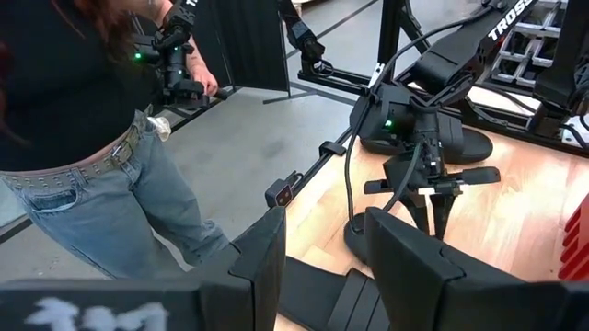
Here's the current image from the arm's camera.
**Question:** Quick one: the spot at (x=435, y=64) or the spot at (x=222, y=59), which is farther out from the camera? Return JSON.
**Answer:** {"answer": "spot at (x=222, y=59)"}

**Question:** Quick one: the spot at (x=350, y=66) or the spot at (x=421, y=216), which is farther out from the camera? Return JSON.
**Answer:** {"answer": "spot at (x=350, y=66)"}

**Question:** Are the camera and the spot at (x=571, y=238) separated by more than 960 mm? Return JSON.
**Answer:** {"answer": false}

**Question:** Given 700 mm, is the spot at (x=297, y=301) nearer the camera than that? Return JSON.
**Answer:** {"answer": true}

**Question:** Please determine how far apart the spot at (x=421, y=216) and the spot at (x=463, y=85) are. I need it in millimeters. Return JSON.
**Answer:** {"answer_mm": 190}

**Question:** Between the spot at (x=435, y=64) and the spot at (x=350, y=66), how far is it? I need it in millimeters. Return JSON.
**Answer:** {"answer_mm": 2644}

